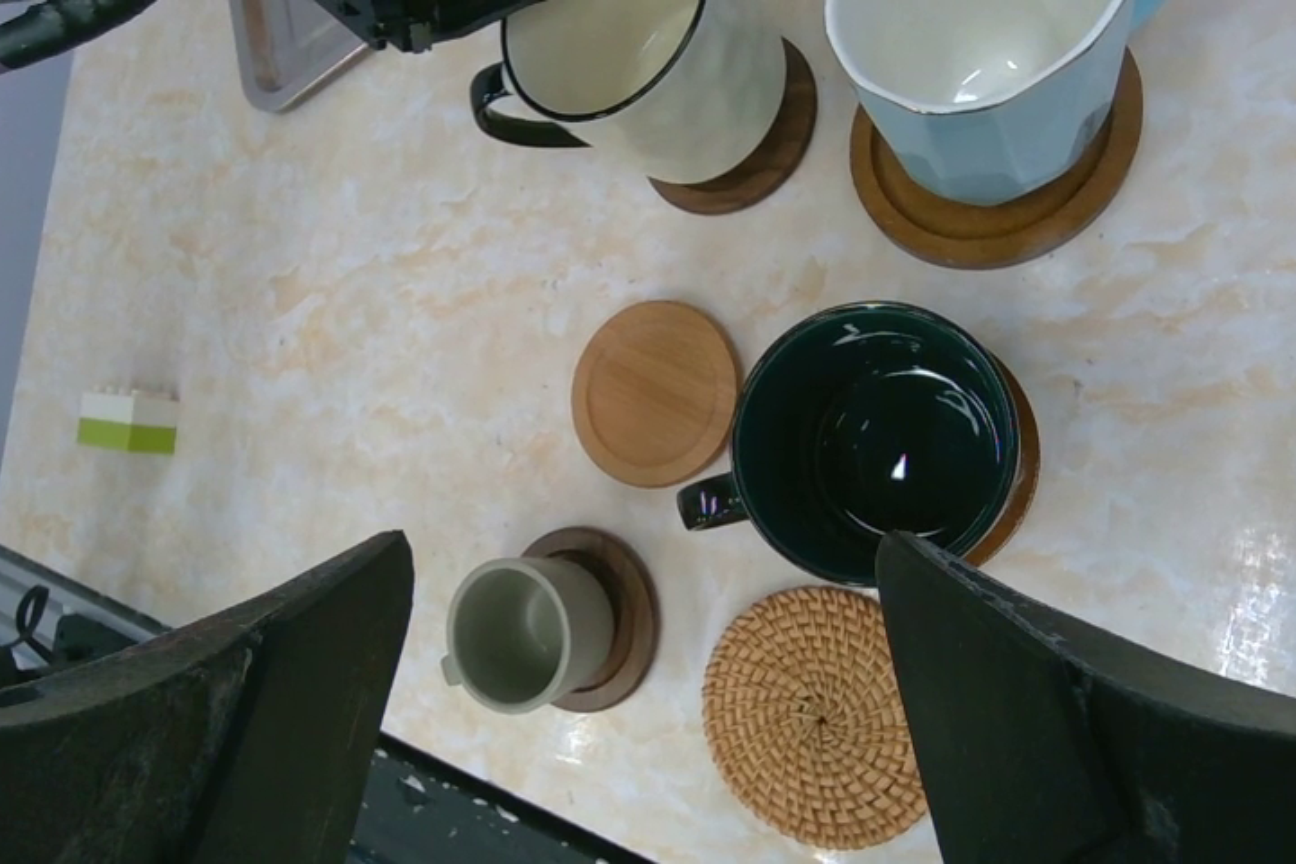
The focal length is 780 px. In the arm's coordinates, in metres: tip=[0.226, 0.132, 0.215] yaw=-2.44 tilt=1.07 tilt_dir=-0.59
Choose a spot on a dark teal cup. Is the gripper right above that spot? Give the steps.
Dark teal cup: pixel (873, 445)
Spot straight below the gripper: (816, 546)
Offset right in the image ≈ 0.006 m
Offset up in the image ≈ 0.041 m
Image right, in the arm's axes = (cos(yaw), sin(yaw)) = (cos(-2.44), sin(-2.44)) = (-0.764, -0.645)
Image up, in the arm's axes = (-sin(yaw), cos(yaw)) = (0.645, -0.764)
Move = offset right × image right + offset up × image up = 0.006 × (-0.764, -0.645) + 0.041 × (0.645, -0.764) = (0.022, -0.035) m
Goal = tip + move = (0.226, 0.132) + (0.022, -0.035) = (0.248, 0.097) m
Length of the move = √(0.022² + (-0.035)²) = 0.041 m
Lined up (within 0.02 m)? 0.041 ≥ 0.02, so no
